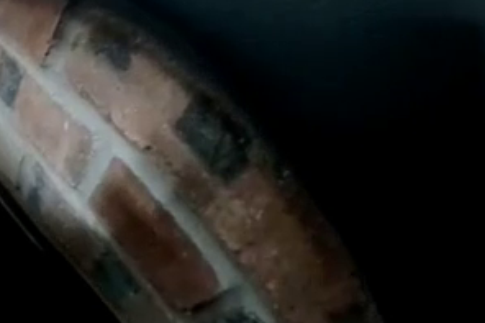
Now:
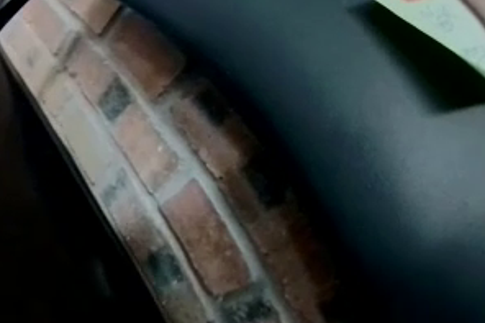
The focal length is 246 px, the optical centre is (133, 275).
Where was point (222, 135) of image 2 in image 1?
[134, 82]
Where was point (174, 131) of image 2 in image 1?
[76, 97]
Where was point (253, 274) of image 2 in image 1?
[223, 280]
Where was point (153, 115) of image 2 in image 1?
[48, 84]
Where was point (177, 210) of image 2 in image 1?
[108, 204]
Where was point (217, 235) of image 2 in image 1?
[164, 231]
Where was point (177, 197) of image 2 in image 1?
[103, 186]
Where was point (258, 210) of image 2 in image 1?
[212, 187]
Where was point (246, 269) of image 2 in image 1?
[213, 274]
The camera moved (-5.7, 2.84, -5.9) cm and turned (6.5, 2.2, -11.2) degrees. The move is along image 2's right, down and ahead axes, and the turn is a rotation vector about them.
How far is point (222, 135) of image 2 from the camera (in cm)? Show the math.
Same point in image 1: (134, 82)
Lens distortion: too large to triangulate
Depth ≈ 17.8 cm
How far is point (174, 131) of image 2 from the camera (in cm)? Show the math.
Same point in image 1: (76, 97)
Lens distortion: too large to triangulate
Depth ≈ 20.2 cm
